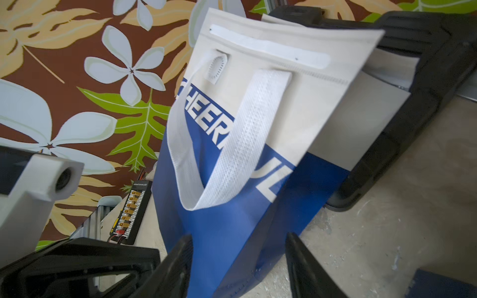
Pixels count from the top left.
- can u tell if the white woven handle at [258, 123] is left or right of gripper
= right
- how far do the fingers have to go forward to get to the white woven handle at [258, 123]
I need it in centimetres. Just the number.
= 4.4
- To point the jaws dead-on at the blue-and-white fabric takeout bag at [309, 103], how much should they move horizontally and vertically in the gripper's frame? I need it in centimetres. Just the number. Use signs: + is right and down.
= 4.4, -6.5
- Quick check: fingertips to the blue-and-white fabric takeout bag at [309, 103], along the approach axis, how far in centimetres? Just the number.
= 4.3
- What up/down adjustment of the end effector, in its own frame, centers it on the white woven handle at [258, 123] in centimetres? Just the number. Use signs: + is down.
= -5.2
